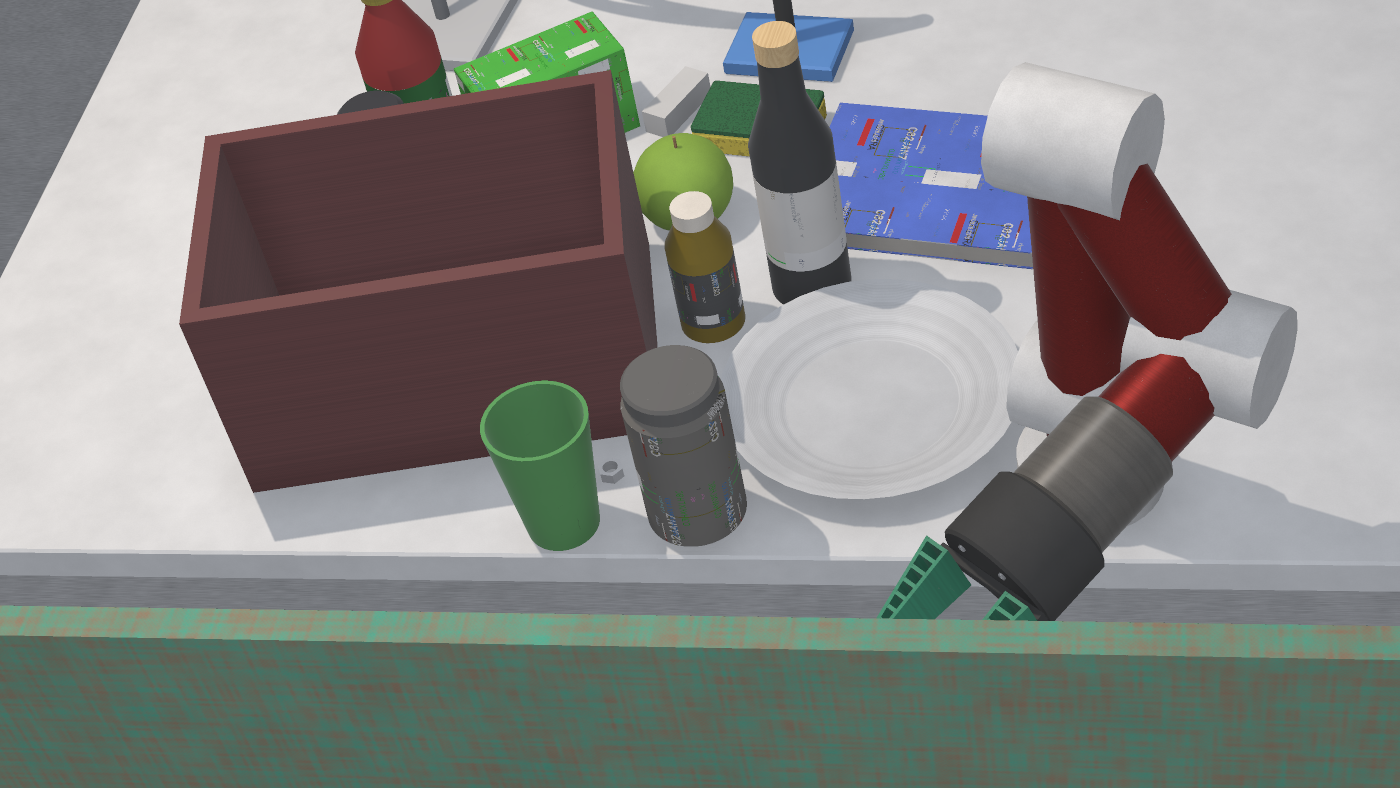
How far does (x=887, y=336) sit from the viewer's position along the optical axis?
1598 millimetres

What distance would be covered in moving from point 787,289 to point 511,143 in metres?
0.229

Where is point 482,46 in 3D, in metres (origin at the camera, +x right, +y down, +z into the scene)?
(-0.187, -0.299, 1.905)

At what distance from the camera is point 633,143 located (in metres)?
1.803

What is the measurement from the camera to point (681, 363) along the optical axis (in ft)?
4.677

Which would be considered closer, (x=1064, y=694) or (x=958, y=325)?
(x=1064, y=694)

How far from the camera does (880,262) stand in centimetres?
166.1

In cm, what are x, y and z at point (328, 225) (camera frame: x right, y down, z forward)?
(-27.9, -12.7, 166.2)

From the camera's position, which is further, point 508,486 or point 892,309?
point 892,309

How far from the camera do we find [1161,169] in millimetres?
1687

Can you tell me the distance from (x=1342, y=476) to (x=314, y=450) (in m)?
0.703

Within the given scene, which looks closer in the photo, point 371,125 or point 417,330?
point 417,330

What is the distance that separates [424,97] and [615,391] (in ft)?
1.056

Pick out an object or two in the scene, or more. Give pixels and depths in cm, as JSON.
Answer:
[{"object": "bottle", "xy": [703, 271], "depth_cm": 157.6}, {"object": "nut", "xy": [609, 466], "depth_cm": 155.2}]

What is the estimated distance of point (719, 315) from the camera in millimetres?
1609

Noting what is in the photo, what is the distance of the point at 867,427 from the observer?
154.0cm

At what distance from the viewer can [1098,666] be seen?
107.1 centimetres

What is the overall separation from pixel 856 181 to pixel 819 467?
11.34 inches
